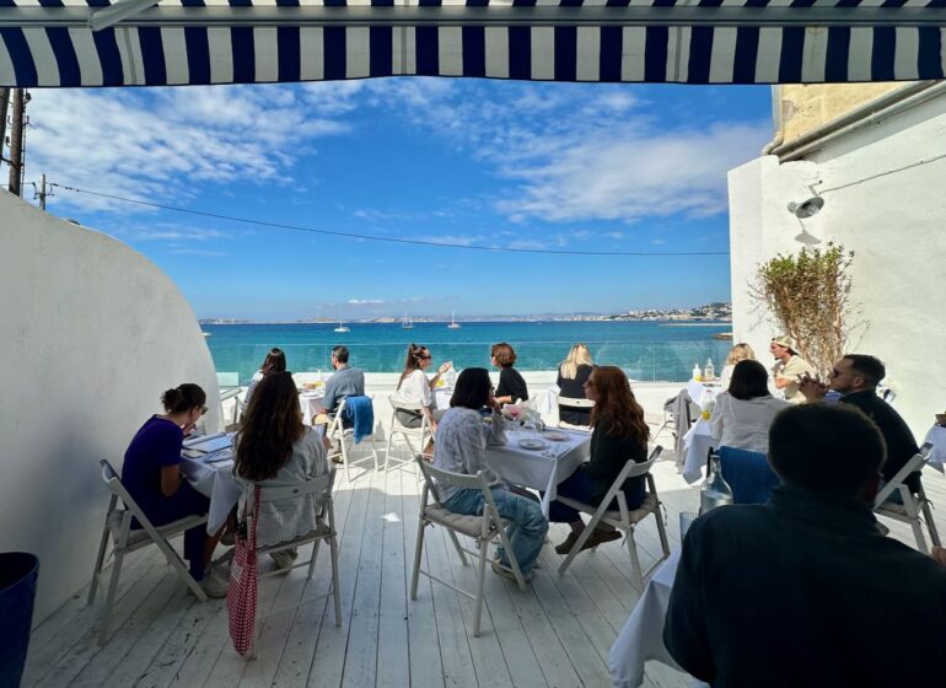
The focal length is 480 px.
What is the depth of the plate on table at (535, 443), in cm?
309.0
